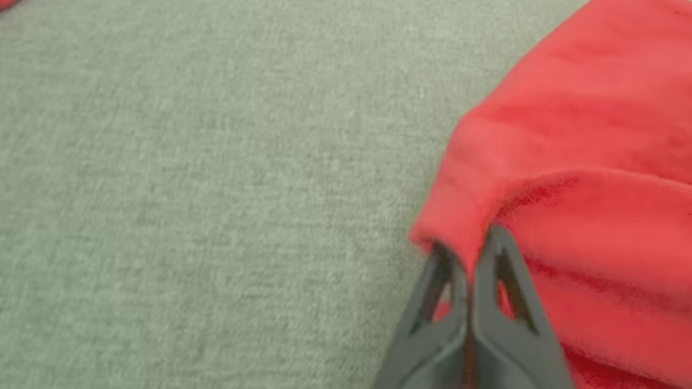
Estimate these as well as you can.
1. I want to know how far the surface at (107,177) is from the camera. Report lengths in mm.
Depth: 170 millimetres.
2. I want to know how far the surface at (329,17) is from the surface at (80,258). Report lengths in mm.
About 132 millimetres.
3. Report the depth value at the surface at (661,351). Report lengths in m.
I'd estimate 0.128 metres.
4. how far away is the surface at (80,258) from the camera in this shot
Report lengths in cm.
The surface at (80,258) sits about 15.2 centimetres away.
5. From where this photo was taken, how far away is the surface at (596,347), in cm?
That's 13.0 centimetres.
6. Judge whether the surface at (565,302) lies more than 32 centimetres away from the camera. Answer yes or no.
no
